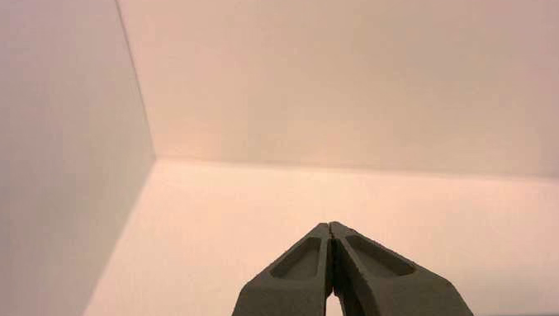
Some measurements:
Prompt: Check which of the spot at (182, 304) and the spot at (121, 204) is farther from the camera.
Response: spot at (121, 204)

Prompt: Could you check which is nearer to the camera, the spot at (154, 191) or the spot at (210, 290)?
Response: spot at (210, 290)

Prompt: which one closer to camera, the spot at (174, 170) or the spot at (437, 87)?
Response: spot at (437, 87)

